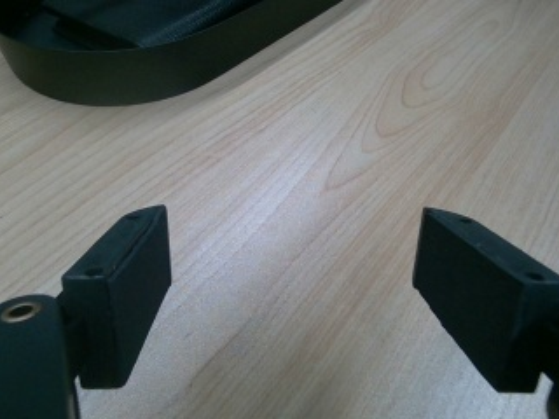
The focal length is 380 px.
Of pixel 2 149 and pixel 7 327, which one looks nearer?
pixel 7 327

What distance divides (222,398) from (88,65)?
0.158 meters

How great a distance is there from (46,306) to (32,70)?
17.3cm

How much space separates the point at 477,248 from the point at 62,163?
16.9cm

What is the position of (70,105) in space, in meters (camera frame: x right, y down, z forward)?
(-0.110, -0.055, 0.193)

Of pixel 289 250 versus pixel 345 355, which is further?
pixel 289 250

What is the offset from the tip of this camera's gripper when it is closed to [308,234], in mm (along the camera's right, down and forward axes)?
(9, 3, 41)

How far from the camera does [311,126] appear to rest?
0.193 m

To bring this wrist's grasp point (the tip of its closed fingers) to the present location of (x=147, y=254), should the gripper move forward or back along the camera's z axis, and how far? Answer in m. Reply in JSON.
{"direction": "back", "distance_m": 0.032}

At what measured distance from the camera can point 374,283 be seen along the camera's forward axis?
143 millimetres

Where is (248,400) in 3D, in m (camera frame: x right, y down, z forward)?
(-0.010, 0.059, 0.116)

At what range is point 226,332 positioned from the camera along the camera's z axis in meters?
0.128

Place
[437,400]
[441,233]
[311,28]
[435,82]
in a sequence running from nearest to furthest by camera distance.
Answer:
[441,233] < [437,400] < [435,82] < [311,28]

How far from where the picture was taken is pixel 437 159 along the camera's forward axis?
184 millimetres

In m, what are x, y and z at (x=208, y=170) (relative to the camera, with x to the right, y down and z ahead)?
(-0.032, -0.018, 0.172)

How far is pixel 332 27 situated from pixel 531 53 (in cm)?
12.5

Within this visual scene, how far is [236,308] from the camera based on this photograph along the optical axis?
134mm

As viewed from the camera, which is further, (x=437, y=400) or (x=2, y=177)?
(x=2, y=177)

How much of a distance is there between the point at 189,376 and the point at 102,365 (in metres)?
0.057

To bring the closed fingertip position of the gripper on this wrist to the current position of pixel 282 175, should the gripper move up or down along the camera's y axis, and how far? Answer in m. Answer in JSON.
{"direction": "up", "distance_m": 0.023}

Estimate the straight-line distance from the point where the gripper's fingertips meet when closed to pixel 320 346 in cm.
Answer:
4.2

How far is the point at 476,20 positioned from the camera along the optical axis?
26.9cm

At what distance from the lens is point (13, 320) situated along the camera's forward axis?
0.060 m

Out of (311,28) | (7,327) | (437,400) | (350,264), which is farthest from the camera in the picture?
(311,28)

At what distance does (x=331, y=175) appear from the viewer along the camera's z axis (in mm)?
174

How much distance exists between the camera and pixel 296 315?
0.134 m

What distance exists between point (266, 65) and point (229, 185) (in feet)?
0.311
